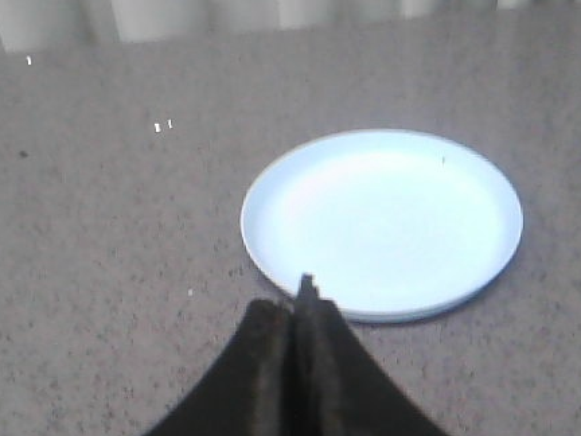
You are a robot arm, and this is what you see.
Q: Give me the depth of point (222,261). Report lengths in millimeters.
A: Maybe 448mm.
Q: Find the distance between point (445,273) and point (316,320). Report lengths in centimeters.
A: I'd say 32.1cm.
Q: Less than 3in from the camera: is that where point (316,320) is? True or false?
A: false
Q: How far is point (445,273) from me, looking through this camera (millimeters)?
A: That's 418mm.
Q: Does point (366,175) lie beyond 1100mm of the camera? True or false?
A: false
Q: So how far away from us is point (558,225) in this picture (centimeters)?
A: I'd say 43.9cm.
